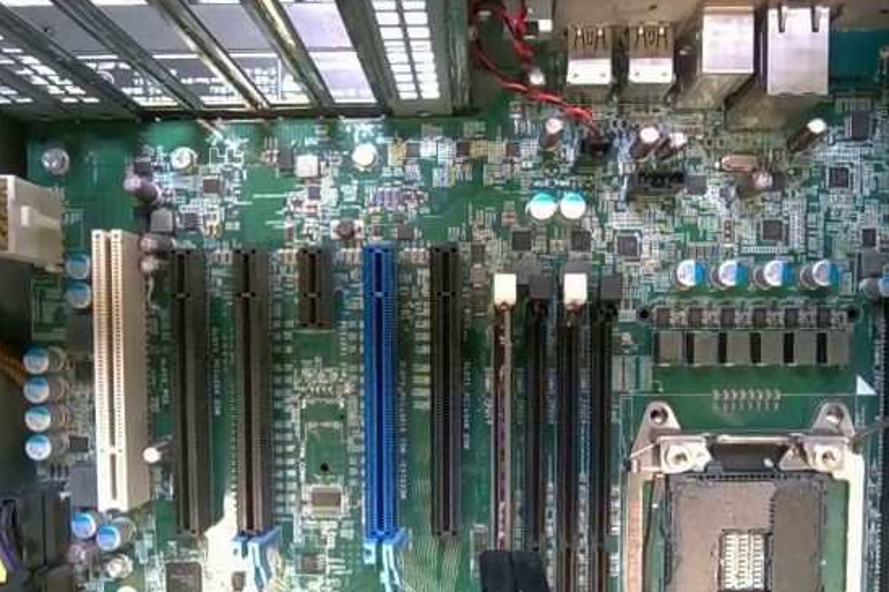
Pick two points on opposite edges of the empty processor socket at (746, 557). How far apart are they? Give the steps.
Real span ≈ 4.4 cm
Edge pixels: (682, 554), (820, 562)
Span in pixels = √((820 - 682)² + (562 - 554)²) = 138 px
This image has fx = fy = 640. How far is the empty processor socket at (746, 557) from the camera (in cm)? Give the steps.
Depth = focal length × real span / span in pixels = 640 × 4.4 / 138 = 20.4 cm
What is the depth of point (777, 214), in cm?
20.0
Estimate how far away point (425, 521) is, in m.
0.206
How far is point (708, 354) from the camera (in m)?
0.197
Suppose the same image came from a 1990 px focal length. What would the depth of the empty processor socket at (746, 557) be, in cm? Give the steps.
Depth = focal length × real span / span in pixels = 1990 × 4.4 / 138 = 63.4 cm
